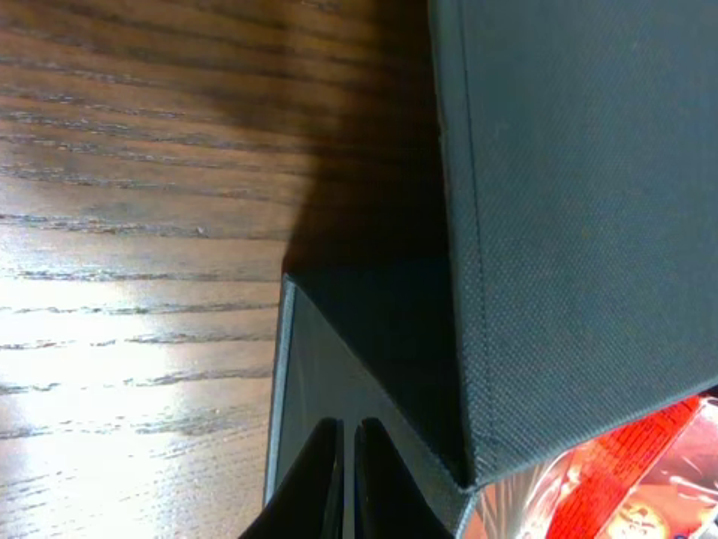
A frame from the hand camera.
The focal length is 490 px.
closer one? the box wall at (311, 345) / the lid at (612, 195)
The lid
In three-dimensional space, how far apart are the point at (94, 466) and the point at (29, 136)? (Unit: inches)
3.8 in
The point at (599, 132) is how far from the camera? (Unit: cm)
9.4 cm
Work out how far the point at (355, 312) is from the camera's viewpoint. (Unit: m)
0.125 m
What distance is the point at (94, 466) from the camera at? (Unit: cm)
14.2 cm
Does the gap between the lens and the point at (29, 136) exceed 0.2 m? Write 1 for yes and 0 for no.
0
